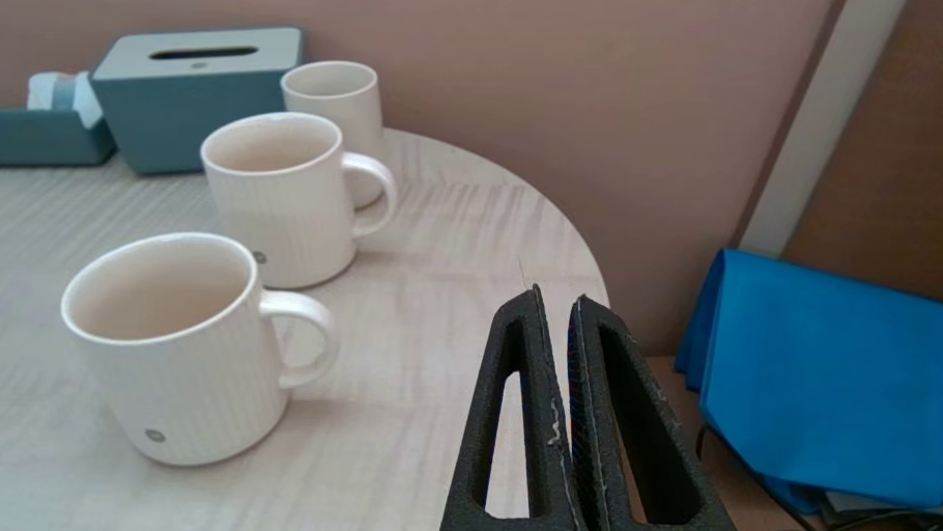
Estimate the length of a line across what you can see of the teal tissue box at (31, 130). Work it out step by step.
Actual size ~ 5.2 cm
Edge pixels: (31, 110), (31, 165)
Size in the image = 165 - 110 = 55 px
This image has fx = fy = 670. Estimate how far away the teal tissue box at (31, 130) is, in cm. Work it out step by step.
Depth = focal length * actual size / size in the image = 670 * 5.2 / 55 = 63.3 cm
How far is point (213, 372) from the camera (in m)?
0.33
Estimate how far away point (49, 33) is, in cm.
65.3
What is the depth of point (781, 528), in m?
0.68
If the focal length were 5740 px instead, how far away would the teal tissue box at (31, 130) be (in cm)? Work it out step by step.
Depth = focal length * actual size / size in the image = 5740 * 5.2 / 55 = 542.7 cm
